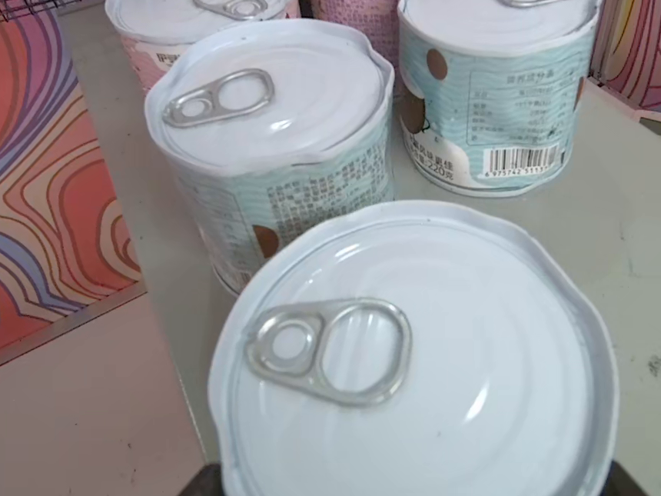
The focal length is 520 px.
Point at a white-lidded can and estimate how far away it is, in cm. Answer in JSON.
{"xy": [268, 109], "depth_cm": 15.5}
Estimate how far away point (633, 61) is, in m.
0.85
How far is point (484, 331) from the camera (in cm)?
8.9
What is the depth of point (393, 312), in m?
0.09
